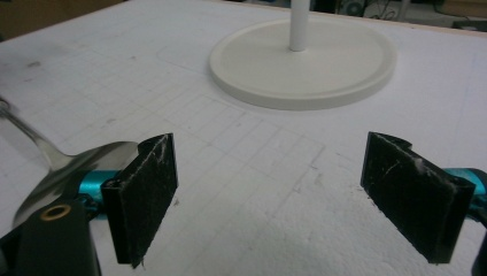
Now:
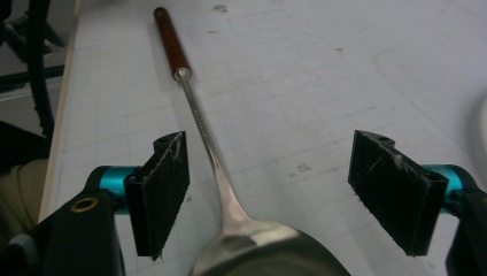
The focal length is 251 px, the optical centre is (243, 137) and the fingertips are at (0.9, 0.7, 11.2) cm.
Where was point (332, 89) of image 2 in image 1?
[129, 78]
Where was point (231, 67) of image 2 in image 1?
[49, 93]
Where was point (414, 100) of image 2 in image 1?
[181, 64]
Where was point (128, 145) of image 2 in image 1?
out of view
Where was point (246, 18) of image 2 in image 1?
[58, 64]
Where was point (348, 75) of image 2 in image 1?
[140, 67]
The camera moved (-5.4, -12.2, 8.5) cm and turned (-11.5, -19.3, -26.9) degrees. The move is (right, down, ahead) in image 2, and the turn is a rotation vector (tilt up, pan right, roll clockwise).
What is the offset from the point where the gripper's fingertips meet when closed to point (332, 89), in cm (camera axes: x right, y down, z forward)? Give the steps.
Match in image 1: (129, 78)
Lens distortion: small
Without the rotation = (129, 78) rotated by (11.5, 19.3, 26.9) degrees = (263, 2)
Disparity in y = 2 - 89 = -87 px
Pixels from centre = 2 - 137 = -135 px
Depth = (focal length * move down - pixels from centre * move ahead) / disparity = (251 * (-12.2) - (-135) * 8.5) / (-87) = (-3062.2 - (-1147.5)) / (-87) = -1914.7 / (-87) = 22.0 cm
Right of the camera = (x - centre x) * depth / focal length = (332 - 243) * 22.0 / 251 = 7.8 cm
Down from the camera = (y - centre y) * depth / focal length = (89 - 137) * 22.0 / 251 = -4.2 cm
Offset = (right, down, depth) - fingertips = (7.8, -4.2, 22.0) - (0.9, 0.7, 11.2) = (6.9, -4.9, 10.8) cm
Between the fingers? no
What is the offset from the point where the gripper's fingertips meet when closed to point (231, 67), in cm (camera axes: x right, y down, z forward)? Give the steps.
Match in image 1: (49, 93)
Lens distortion: small
Without the rotation = (49, 93) rotated by (11.5, 19.3, 26.9) degrees = (194, -9)
Disparity in y = -9 - 67 = -76 px
Pixels from centre = -9 - 137 = -146 px
Depth = (focal length * move down - pixels from centre * move ahead) / disparity = (251 * (-12.2) - (-146) * 8.5) / (-76) = (-3062.2 - (-1241)) / (-76) = -1821.2 / (-76) = 24.0 cm
Right of the camera = (x - centre x) * depth / focal length = (231 - 243) * 24.0 / 251 = -1.1 cm
Down from the camera = (y - centre y) * depth / focal length = (67 - 137) * 24.0 / 251 = -6.7 cm
Offset = (right, down, depth) - fingertips = (-1.1, -6.7, 24.0) - (0.9, 0.7, 11.2) = (-2.0, -7.4, 12.8) cm
Between the fingers? no
